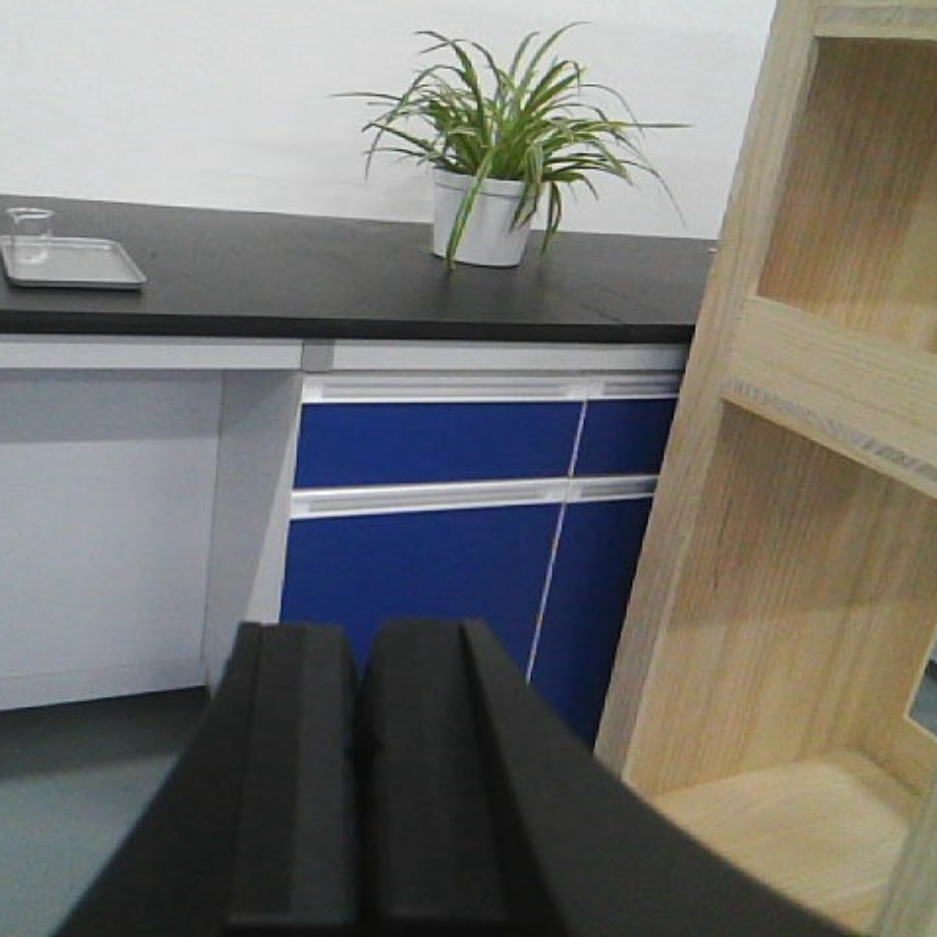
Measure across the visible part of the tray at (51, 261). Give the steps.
Actual size ≈ 15.1 cm
Edge pixels: (2, 260), (133, 265)
Size in pixels = √((133 − 2)² + (265 − 260)²) = 131 px
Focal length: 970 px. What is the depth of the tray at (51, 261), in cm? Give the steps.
Depth = focal length × actual size / size in pixels = 970 × 15.1 / 131 = 111.8 cm
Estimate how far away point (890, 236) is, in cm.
121.0
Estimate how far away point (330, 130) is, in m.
1.728
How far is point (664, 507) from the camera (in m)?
1.281
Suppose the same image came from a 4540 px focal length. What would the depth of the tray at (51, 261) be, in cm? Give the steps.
Depth = focal length × actual size / size in pixels = 4540 × 15.1 / 131 = 523.3 cm
